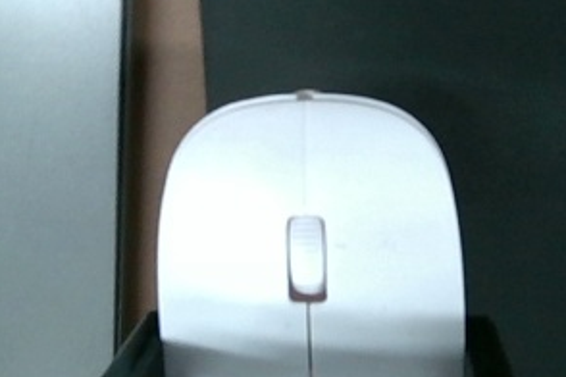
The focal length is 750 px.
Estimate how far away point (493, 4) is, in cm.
18.9
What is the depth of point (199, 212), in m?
0.133
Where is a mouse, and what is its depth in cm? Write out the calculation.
Position in the image: (312, 274)
Edge pixels: (160, 319), (463, 319)
Span in pixels = 463 - 160 = 303 px
Actual span ≈ 5.5 cm
Depth = focal length × actual span / span in pixels = 750 × 5.5 / 303 = 13.6 cm
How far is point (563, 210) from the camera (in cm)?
19.9
